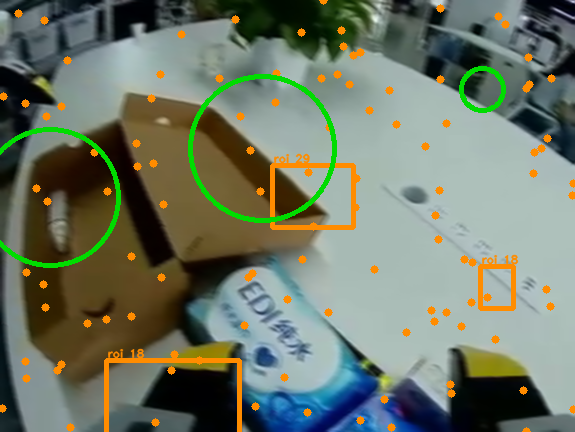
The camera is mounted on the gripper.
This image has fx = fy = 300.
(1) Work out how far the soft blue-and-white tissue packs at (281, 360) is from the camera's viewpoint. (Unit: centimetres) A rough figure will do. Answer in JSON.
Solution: {"answer_cm": 19}
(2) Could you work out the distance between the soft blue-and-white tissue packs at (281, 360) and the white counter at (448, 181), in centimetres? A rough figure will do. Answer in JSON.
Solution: {"answer_cm": 40}
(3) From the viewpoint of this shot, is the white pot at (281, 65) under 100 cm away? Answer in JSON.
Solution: {"answer": true}
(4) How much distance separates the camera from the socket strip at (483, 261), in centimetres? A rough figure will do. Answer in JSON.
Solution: {"answer_cm": 33}
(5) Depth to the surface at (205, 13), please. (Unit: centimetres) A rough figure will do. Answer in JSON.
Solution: {"answer_cm": 411}
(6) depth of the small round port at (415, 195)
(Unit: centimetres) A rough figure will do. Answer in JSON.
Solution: {"answer_cm": 42}
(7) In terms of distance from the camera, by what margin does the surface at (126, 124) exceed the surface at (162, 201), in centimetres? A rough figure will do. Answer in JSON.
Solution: {"answer_cm": 11}
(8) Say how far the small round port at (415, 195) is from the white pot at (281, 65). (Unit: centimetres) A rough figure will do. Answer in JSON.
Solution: {"answer_cm": 44}
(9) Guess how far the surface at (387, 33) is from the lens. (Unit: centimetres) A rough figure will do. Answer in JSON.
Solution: {"answer_cm": 432}
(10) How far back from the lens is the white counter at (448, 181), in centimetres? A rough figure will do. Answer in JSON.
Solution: {"answer_cm": 45}
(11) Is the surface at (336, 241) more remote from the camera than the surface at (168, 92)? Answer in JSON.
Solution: {"answer": false}
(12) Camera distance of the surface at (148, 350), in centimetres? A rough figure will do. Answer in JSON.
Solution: {"answer_cm": 25}
